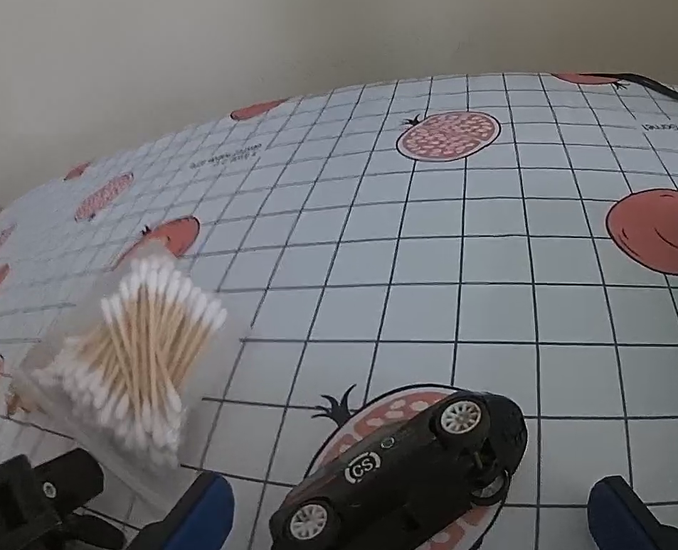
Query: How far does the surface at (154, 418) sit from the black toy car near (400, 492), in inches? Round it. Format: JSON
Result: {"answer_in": 4}
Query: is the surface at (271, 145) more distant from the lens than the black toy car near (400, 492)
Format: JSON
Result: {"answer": true}
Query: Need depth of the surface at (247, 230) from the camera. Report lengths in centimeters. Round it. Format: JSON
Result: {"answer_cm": 24}
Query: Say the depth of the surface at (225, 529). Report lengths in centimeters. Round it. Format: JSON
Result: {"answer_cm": 9}
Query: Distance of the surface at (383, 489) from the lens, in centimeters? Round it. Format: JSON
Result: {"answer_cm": 9}
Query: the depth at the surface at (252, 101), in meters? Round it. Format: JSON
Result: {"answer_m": 0.49}
